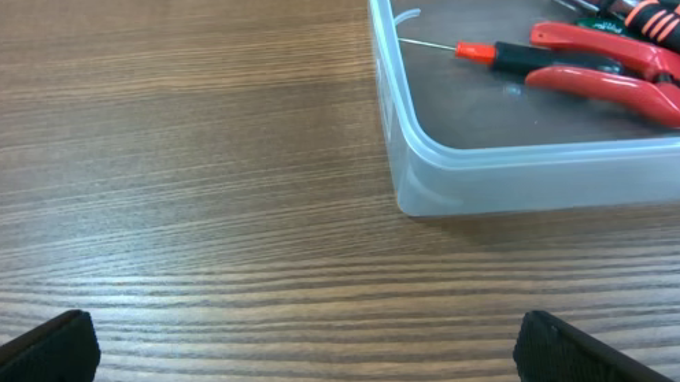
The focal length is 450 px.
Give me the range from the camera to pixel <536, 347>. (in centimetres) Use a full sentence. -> Pixel <536, 347> sits 9.2 centimetres from the camera.
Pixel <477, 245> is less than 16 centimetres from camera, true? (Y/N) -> N.
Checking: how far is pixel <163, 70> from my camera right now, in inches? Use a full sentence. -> Looking through the camera, pixel <163, 70> is about 11.7 inches away.
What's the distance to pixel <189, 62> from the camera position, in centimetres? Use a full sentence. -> Measured from the camera, pixel <189, 62> is 30.1 centimetres away.
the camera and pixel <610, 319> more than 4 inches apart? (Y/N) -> Y.
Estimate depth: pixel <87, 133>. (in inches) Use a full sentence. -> Pixel <87, 133> appears at a camera distance of 11.0 inches.
